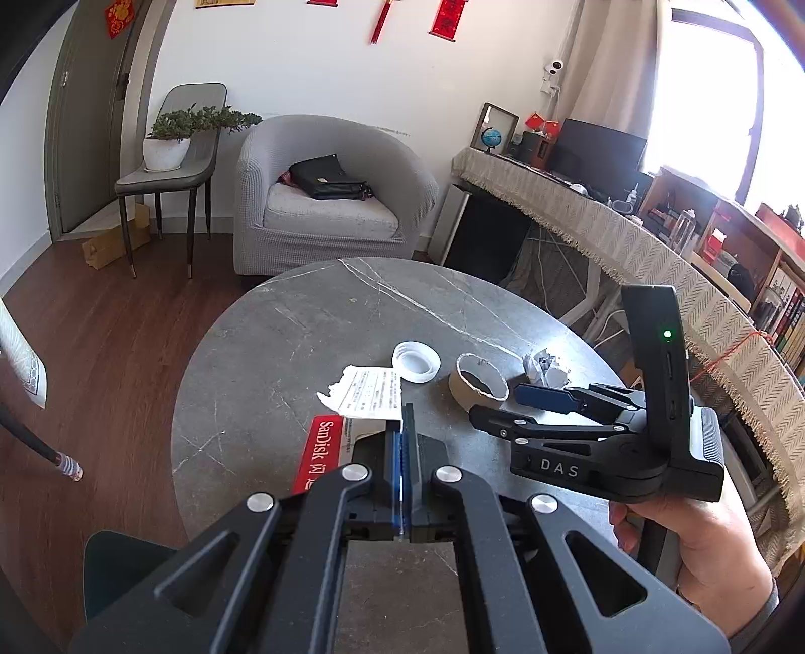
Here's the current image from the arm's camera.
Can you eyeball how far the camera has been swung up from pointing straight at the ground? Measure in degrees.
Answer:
54
